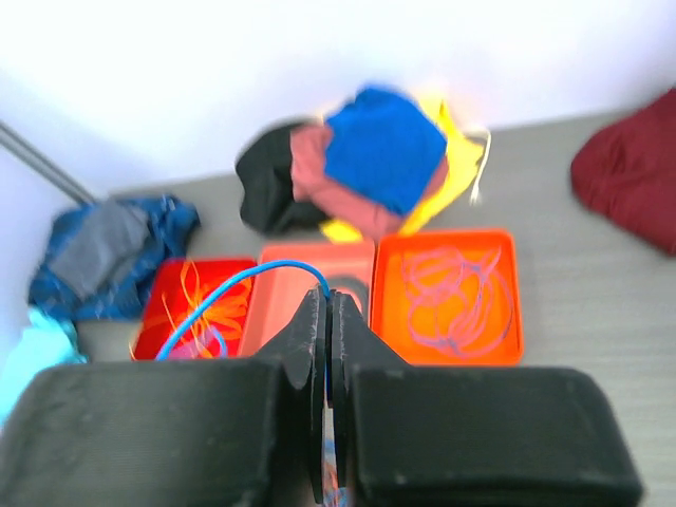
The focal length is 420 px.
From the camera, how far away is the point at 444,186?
66.6cm

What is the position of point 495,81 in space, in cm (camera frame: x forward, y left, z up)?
(64.3, -24.4, 26.8)

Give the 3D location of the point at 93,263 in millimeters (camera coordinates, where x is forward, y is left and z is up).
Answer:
(747, 448, -19)

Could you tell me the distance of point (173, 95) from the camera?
0.698 meters

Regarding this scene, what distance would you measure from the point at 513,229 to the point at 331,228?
0.285m

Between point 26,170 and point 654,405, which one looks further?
point 26,170

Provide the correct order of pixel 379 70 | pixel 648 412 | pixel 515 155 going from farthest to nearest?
1. pixel 515 155
2. pixel 379 70
3. pixel 648 412

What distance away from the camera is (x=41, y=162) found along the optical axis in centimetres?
83.9

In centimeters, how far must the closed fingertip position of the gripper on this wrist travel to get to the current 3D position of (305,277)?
52.8

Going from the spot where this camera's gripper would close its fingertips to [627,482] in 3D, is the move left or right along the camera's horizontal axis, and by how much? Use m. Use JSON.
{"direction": "right", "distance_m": 0.023}

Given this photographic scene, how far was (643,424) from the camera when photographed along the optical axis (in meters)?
0.456

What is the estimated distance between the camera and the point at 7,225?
78.3cm

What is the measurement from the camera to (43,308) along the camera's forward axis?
2.452 ft

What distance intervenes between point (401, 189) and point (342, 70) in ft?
0.706

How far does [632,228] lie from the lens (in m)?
0.554

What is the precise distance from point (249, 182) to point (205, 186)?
0.179 meters

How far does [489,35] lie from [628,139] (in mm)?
255

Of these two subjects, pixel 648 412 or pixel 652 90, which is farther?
pixel 652 90

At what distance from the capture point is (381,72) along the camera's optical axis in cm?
63.9

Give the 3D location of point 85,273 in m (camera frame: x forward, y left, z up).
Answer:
(0.741, 0.460, -0.036)

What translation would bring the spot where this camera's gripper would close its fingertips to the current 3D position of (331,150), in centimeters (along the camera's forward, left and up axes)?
(44.0, 0.9, 16.4)

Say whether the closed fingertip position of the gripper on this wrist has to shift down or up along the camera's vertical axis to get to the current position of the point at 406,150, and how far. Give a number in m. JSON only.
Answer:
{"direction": "up", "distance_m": 0.165}

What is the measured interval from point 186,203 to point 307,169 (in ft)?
0.974

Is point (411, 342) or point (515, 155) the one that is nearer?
point (411, 342)

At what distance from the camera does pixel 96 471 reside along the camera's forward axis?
29mm

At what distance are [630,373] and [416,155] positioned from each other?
38.2 centimetres

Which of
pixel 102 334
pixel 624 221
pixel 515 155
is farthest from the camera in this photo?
pixel 102 334
